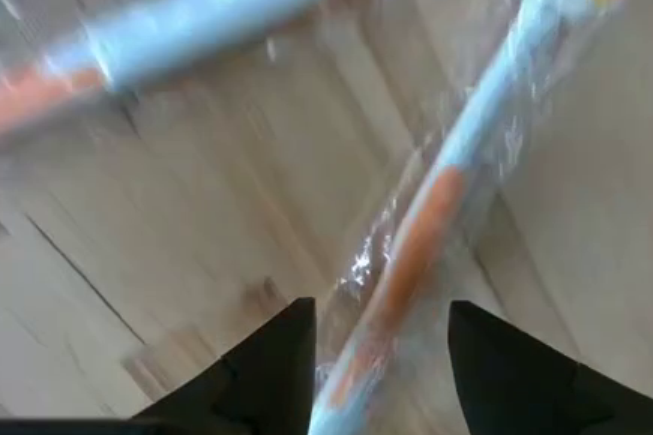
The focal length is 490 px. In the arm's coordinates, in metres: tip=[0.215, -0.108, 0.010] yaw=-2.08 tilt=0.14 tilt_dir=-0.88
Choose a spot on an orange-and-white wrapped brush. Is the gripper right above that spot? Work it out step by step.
Orange-and-white wrapped brush: pixel (412, 257)
Spot straight below the gripper: (378, 312)
Error right in the picture ≈ 0.008 m
Error up in the picture ≈ 0.015 m
Picture right, in the arm's axes = (cos(yaw), sin(yaw)) = (cos(-2.08), sin(-2.08)) = (-0.487, -0.873)
Picture up, in the arm's axes = (-sin(yaw), cos(yaw)) = (0.873, -0.487)
Move = error right * picture right + error up * picture up = 0.008 * (-0.487, -0.873) + 0.015 * (0.873, -0.487) = (0.009, -0.014) m
Goal = tip + move = (0.215, -0.108) + (0.009, -0.014) = (0.224, -0.122) m
Distance to move = sqrt(0.009^2 + (-0.014)^2) = 0.017 m
Lined up (within 0.02 m)? 0.017 < 0.02, so yes
